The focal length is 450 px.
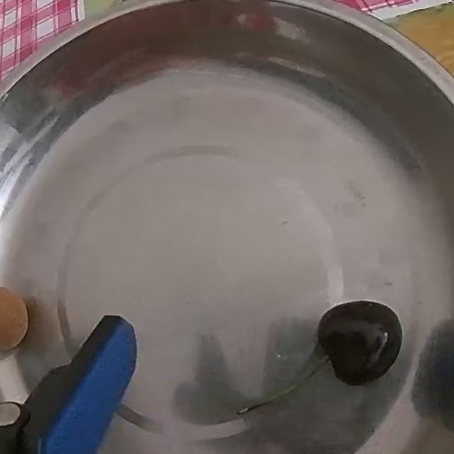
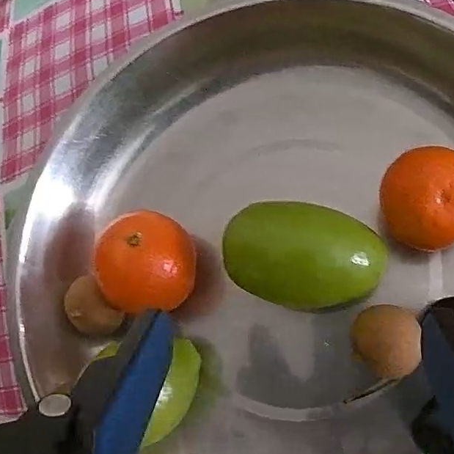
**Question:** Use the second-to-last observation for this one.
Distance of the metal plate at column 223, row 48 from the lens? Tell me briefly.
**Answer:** Approximately 0.183 metres.

